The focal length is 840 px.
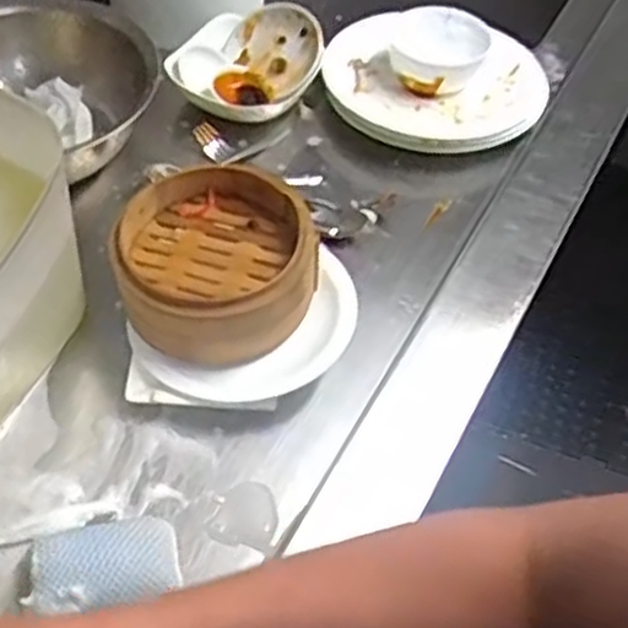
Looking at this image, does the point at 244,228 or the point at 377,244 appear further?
the point at 377,244

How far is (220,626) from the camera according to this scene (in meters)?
0.414

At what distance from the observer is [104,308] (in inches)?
30.76

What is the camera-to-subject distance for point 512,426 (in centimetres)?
173.0

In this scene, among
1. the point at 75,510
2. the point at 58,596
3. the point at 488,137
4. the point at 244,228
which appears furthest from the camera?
the point at 488,137

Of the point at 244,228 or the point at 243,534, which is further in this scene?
the point at 244,228

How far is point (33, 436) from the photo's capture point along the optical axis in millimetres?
649

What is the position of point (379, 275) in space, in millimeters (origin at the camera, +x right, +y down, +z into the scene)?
(57, -34, 811)

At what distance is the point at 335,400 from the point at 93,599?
26.8 centimetres

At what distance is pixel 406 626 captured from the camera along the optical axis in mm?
418

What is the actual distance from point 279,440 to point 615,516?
1.004 feet

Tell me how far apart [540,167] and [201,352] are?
16.30 inches

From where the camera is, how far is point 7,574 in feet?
1.858

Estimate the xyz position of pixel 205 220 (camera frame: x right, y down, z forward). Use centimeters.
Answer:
(-9.5, -7.9, 72.8)

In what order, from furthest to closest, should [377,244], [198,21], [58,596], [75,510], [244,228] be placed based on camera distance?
[198,21] → [377,244] → [244,228] → [75,510] → [58,596]

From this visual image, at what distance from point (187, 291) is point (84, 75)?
0.363 metres

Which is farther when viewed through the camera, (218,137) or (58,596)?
(218,137)

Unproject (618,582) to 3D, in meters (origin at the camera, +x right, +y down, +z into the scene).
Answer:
(0.137, 0.124, 0.404)

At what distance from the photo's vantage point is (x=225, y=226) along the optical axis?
727mm

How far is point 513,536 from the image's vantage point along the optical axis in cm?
41.9

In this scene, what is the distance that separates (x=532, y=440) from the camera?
5.663 ft

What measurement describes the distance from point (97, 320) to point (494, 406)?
1.123 metres

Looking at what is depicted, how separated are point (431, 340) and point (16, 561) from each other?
0.404 metres
